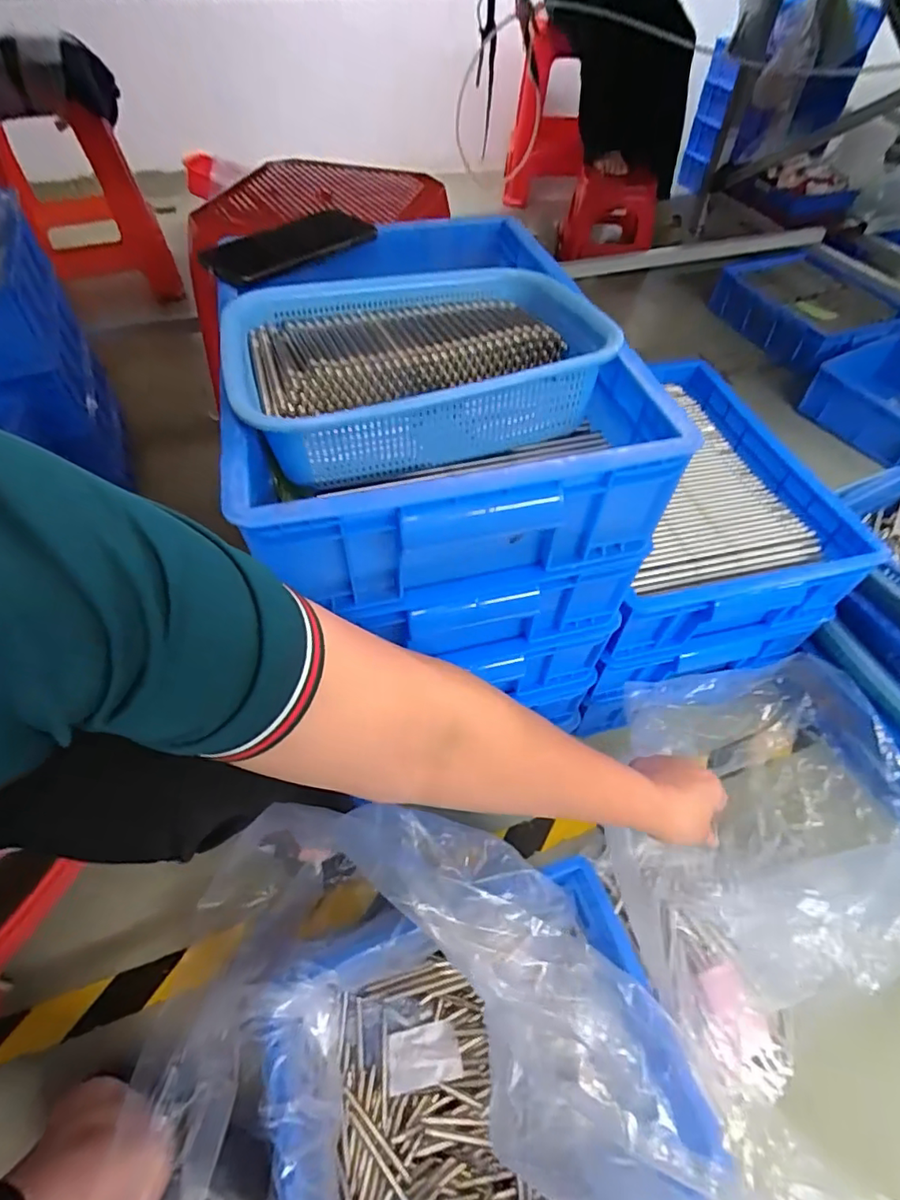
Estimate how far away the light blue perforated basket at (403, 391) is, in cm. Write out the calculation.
Endpoints: (223, 386), (622, 346)
Physical span ≈ 32.1 cm
Span in pixels = √((622 - 223)² + (386 - 346)²) = 401 px
Focal length ≈ 550 px
Depth = focal length · physical span / span in pixels = 550 · 32.1 / 401 = 44.0 cm
